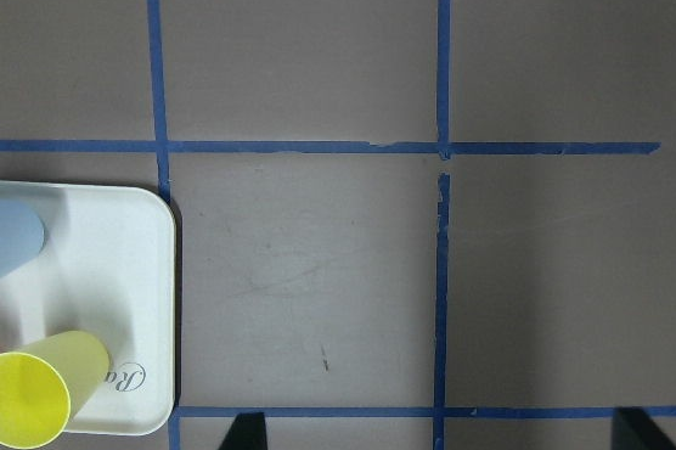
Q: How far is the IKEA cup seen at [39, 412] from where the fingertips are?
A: 0.436 m away.
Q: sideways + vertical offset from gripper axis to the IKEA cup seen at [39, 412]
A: It's 0.301 m to the left and 0.132 m down in the gripper's frame.
